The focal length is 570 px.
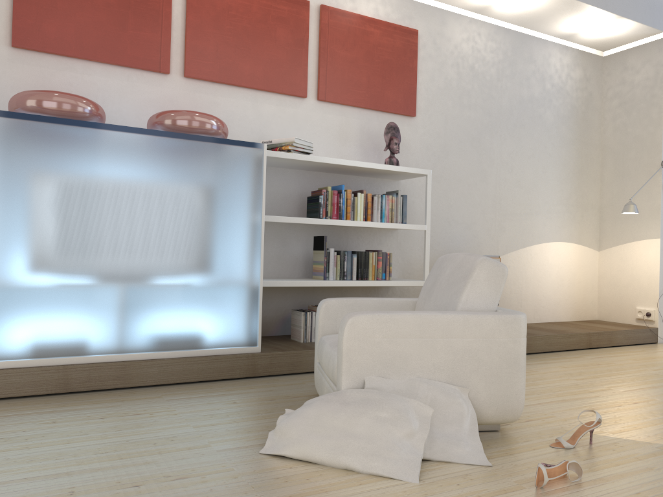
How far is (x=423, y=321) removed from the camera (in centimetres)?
259

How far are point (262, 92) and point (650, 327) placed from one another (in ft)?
15.0

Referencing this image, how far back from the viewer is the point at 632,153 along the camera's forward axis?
246 inches

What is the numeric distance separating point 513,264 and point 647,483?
3.86 meters

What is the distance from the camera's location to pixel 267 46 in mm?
4529

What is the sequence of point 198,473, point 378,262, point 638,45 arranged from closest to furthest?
point 198,473 < point 378,262 < point 638,45

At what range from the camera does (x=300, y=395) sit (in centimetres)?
337

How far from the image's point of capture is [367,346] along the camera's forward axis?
255 cm

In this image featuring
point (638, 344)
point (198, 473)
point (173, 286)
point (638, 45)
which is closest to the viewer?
point (198, 473)

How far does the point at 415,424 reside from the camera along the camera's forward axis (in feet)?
7.64

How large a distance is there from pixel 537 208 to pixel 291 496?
4877 mm

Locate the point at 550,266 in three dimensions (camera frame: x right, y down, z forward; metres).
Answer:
(2.35, 0.19, 6.17)

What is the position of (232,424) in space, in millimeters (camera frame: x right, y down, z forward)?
(-479, 847, 2768)

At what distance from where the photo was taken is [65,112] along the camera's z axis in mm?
3325

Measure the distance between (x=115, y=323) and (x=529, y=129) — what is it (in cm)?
458

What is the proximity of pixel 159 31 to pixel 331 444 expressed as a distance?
3227mm

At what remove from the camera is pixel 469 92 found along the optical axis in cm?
560

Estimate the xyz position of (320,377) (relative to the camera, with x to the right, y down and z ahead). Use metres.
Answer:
(-0.06, 0.71, 3.16)

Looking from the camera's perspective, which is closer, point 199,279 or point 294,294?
point 199,279

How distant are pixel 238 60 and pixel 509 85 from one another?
2.92 meters

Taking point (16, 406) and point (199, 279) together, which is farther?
point (199, 279)

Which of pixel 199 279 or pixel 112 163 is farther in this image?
pixel 199 279

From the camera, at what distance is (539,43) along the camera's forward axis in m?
6.07
